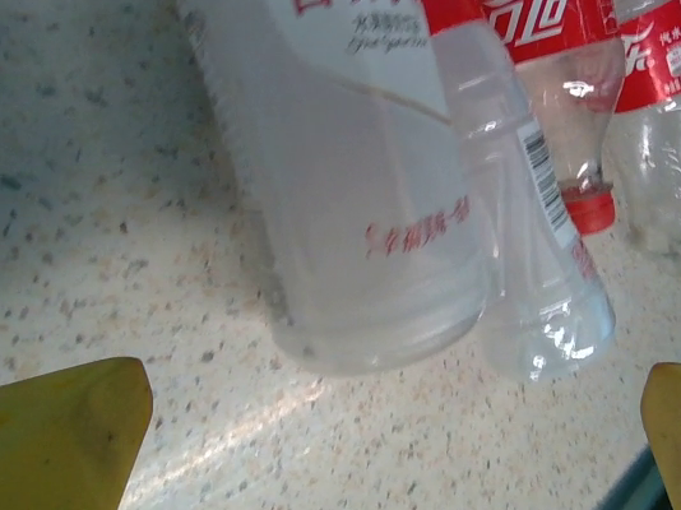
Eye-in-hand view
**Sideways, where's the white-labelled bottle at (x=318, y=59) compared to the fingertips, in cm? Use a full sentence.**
Laterally, the white-labelled bottle at (x=318, y=59) lies away from the gripper tips by 1.8cm to the left.

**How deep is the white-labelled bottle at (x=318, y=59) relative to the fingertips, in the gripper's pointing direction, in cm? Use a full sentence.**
Depth-wise, along the approach, the white-labelled bottle at (x=318, y=59) lies in front of the fingers by 5.0cm.

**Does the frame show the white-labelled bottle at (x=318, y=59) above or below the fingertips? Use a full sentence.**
In the frame, the white-labelled bottle at (x=318, y=59) is above the fingertips.

